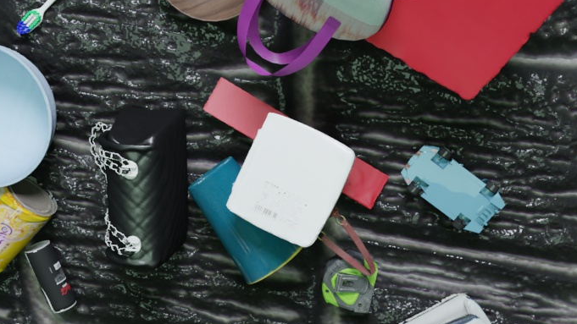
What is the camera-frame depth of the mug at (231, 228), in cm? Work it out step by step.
Edges: (207, 171), (278, 270)
True size across the line of sight ≈ 13.0 cm
Size in the image = √((278 - 207)² + (270 - 171)²) = 122 px
Focal length ≈ 780 px
Distance = focal length × true size / size in the image = 780 × 13.0 / 122 = 83.1 cm
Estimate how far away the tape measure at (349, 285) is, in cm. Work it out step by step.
Edges: (322, 279), (373, 293)
True size across the line of sight ≈ 5.9 cm
Size in the image = √((373 - 322)² + (293 - 279)²) = 53 px
Distance = focal length × true size / size in the image = 780 × 5.9 / 53 = 86.8 cm
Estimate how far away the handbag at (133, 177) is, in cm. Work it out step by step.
Edges: (137, 106), (142, 265)
True size across the line of sight ≈ 16.4 cm
Size in the image = √((142 - 137)² + (265 - 106)²) = 159 px
Distance = focal length × true size / size in the image = 780 × 16.4 / 159 = 80.5 cm
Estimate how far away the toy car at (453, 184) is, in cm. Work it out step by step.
Edges: (411, 156), (490, 219)
True size across the line of sight ≈ 10.5 cm
Size in the image = √((490 - 411)² + (219 - 156)²) = 101 px
Distance = focal length × true size / size in the image = 780 × 10.5 / 101 = 81.1 cm
